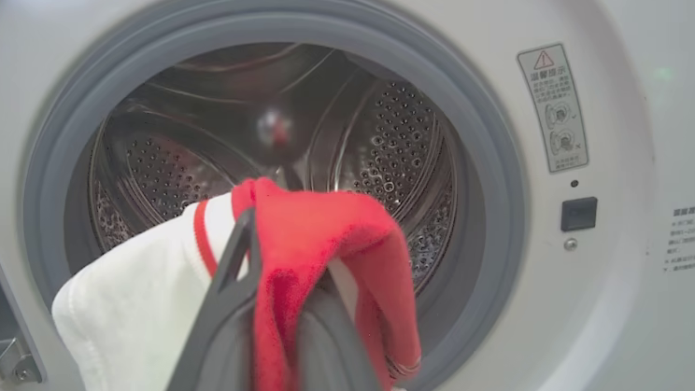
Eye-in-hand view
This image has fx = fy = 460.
Which is at less depth: point x=628, y=284 or point x=540, y=55? Answer: point x=540, y=55
What depth does the camera see point x=66, y=83 at? [millimeters] Just the number. Answer: 244
How far back from the lens is point x=42, y=319? [millimeters] Just the number. Answer: 300
